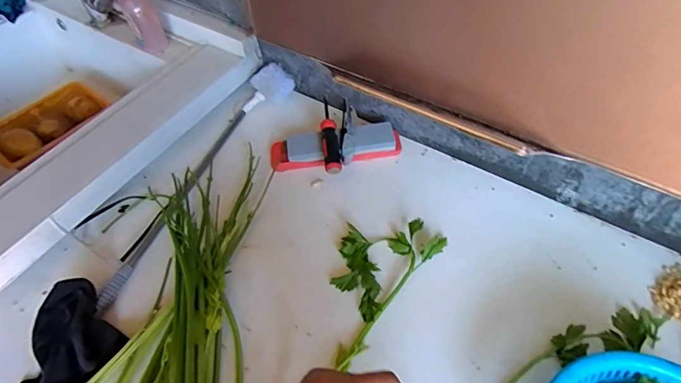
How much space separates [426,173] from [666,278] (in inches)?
15.36

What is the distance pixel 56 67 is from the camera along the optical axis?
1210mm

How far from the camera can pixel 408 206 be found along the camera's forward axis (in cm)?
73.9

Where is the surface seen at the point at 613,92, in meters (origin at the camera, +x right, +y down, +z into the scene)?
(0.481, -0.176, 0.742)

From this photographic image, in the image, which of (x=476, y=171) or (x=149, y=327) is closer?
(x=149, y=327)

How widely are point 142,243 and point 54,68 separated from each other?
2.709ft

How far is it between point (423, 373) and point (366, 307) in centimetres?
11.4

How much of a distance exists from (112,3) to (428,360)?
0.994 meters

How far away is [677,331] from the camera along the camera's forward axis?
0.597 m

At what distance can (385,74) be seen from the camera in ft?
1.006

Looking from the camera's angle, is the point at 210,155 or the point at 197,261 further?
the point at 210,155

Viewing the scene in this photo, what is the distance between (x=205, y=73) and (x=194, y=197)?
25.9 centimetres

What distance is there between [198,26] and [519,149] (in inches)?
34.25

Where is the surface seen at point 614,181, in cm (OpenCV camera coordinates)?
(41.2, -1.6, 64.3)

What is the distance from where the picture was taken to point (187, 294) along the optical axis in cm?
62.8

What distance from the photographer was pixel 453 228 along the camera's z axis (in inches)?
27.94

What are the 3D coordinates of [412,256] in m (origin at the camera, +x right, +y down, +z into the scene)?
(0.113, 0.101, 0.674)

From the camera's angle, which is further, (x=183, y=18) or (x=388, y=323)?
(x=183, y=18)

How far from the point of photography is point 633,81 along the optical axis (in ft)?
2.384

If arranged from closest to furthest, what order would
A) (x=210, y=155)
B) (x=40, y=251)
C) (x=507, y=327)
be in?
(x=507, y=327) < (x=40, y=251) < (x=210, y=155)

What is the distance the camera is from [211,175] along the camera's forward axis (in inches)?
31.42

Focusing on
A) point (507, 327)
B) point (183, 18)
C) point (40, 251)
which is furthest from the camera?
point (183, 18)

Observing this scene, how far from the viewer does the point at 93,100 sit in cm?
104.3
